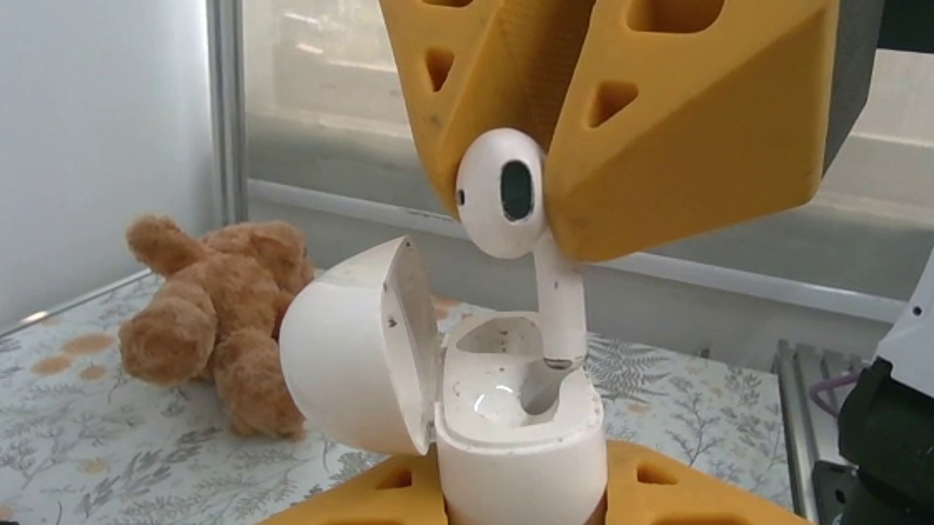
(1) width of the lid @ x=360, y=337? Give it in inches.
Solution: 0.8
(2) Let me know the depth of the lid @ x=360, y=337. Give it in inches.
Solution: 3.0
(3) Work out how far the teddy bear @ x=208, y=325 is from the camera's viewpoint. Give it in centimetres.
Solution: 48.3
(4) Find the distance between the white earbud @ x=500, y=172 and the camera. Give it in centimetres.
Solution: 7.6
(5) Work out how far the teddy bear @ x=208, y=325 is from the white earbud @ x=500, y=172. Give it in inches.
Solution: 18.5
